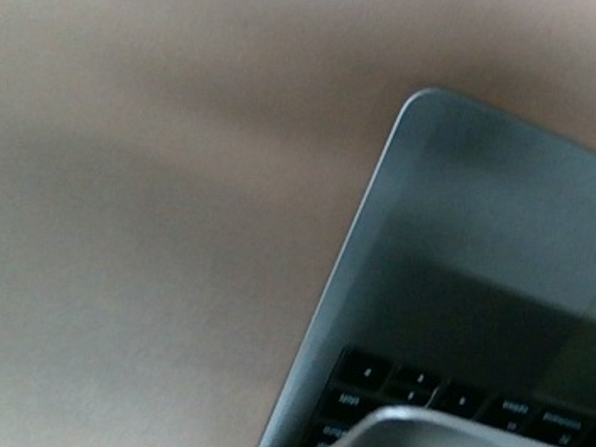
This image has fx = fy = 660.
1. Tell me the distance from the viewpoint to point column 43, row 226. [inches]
8.6 inches
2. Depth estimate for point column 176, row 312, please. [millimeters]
229 millimeters
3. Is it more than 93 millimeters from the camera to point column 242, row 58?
yes
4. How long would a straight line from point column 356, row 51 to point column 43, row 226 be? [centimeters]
11.1 centimeters
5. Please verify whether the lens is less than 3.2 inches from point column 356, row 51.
no
